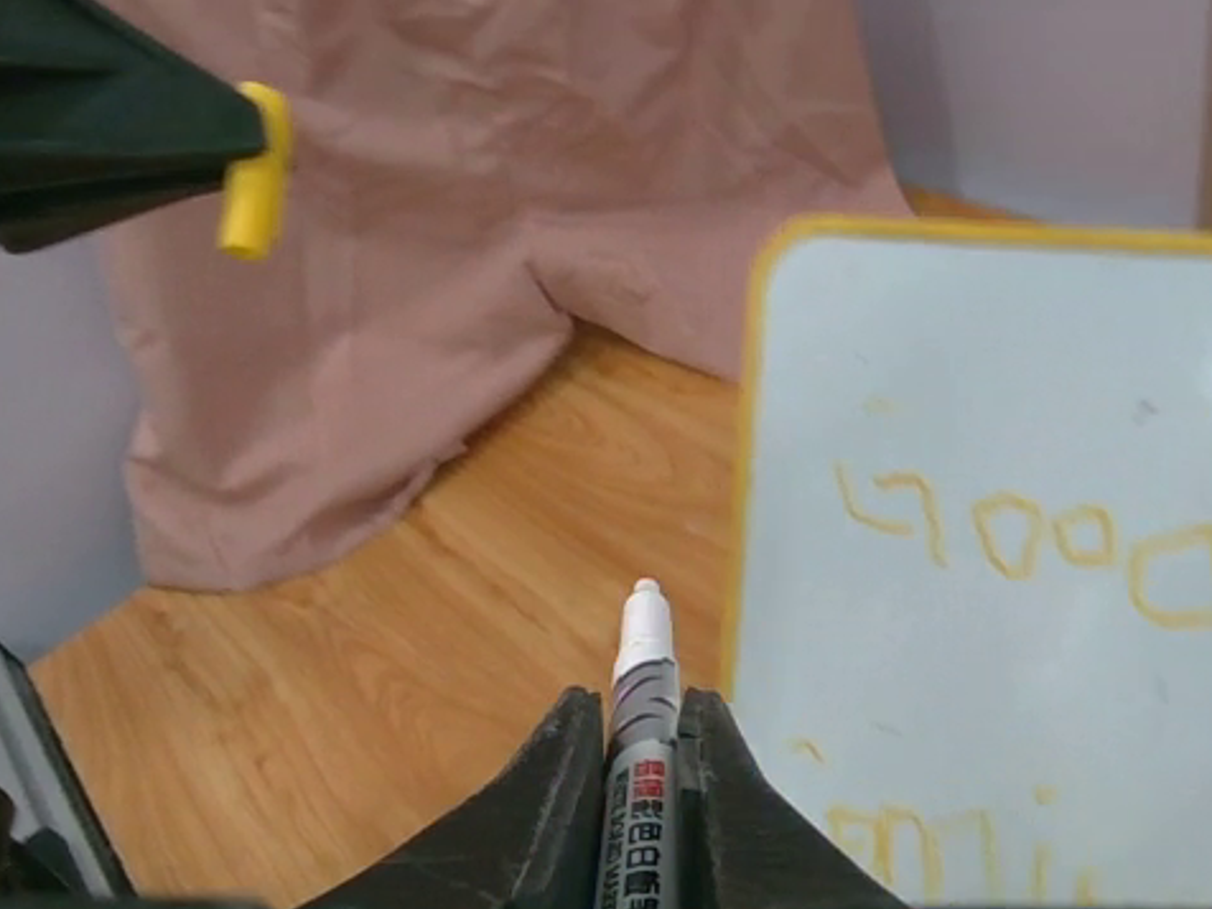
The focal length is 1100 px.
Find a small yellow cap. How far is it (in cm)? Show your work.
Pixel: (253, 187)
Opposite edges: (243, 258), (271, 87)
Size in the image = sqrt((271 - 243)^2 + (258 - 87)^2) = 173 px
Physical size: about 4.2 cm
Depth = focal length * physical size / size in the image = 1100 * 4.2 / 173 = 26.7 cm
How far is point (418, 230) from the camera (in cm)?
71.9
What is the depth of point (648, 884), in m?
0.110
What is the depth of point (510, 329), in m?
0.752
